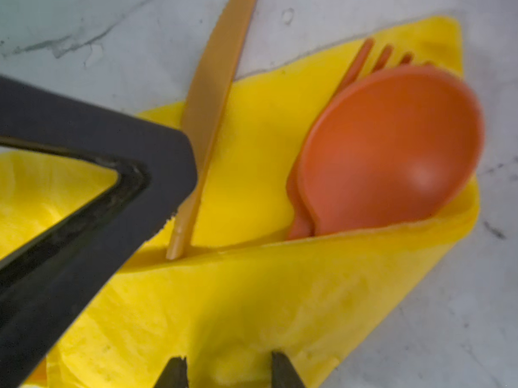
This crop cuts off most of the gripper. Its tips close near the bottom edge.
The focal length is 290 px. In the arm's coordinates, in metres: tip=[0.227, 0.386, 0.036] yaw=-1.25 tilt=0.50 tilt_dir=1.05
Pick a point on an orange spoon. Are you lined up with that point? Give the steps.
Orange spoon: at (390, 154)
Where the gripper would land: (223, 365)
Offset right in the picture: about 0.047 m
Offset up in the picture: about 0.065 m
Picture right, in the arm's axes = (cos(yaw), sin(yaw)) = (cos(-1.25), sin(-1.25)) = (0.315, -0.949)
Picture up, in the arm's axes = (-sin(yaw), cos(yaw)) = (0.949, 0.315)
Move = offset right * picture right + offset up * picture up = 0.047 * (0.315, -0.949) + 0.065 * (0.949, 0.315) = (0.076, -0.024) m
New position = tip + move = (0.227, 0.386) + (0.076, -0.024) = (0.303, 0.362) m
Length of the move = sqrt(0.076^2 + (-0.024)^2) = 0.080 m
Lined up (within 0.02 m)? 0.080 >= 0.02, so no
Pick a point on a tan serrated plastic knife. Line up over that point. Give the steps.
Tan serrated plastic knife: at (213, 77)
Where the gripper would land: (223, 365)
Offset right in the picture: about -0.006 m
Offset up in the picture: about 0.092 m
Picture right, in the arm's axes = (cos(yaw), sin(yaw)) = (cos(-1.25), sin(-1.25)) = (0.315, -0.949)
Picture up, in the arm's axes = (-sin(yaw), cos(yaw)) = (0.949, 0.315)
Move = offset right * picture right + offset up * picture up = -0.006 * (0.315, -0.949) + 0.092 * (0.949, 0.315) = (0.085, 0.035) m
New position = tip + move = (0.227, 0.386) + (0.085, 0.035) = (0.312, 0.421) m
Length of the move = sqrt(0.085^2 + 0.035^2) = 0.092 m
Already lined up (within 0.02 m)? 0.092 >= 0.02, so no
